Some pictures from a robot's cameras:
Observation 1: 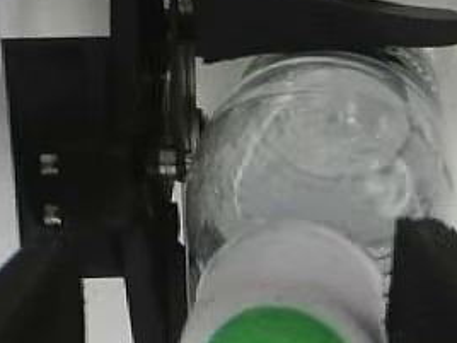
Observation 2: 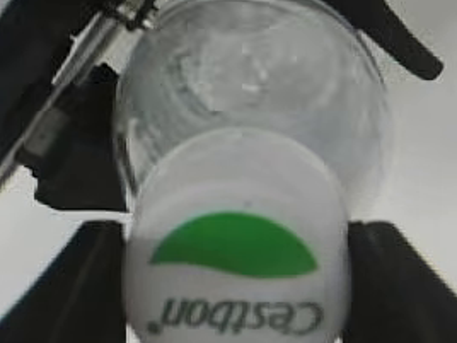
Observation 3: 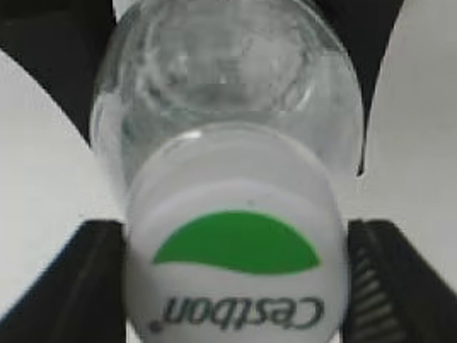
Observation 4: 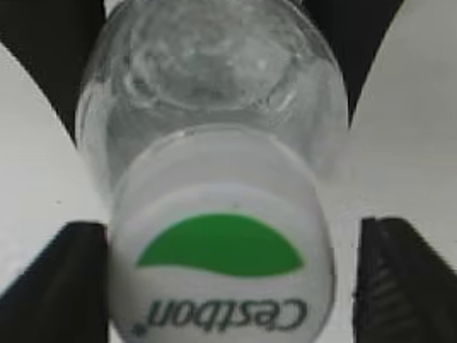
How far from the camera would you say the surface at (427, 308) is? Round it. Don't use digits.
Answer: four inches
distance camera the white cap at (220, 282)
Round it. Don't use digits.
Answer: four inches
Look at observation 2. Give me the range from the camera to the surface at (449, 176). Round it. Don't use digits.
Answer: eleven inches
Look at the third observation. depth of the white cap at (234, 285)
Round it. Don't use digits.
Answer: four inches
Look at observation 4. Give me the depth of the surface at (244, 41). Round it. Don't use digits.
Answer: six inches
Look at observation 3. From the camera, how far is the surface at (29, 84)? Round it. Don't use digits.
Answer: eleven inches
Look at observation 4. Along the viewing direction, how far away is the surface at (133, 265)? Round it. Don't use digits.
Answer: four inches
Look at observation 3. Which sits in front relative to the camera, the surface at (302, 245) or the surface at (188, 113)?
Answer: the surface at (302, 245)
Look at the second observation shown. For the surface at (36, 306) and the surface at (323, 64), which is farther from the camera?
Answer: the surface at (323, 64)
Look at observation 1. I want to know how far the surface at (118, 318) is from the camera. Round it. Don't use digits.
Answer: fourteen inches
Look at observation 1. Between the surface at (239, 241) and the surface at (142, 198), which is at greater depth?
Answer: the surface at (142, 198)
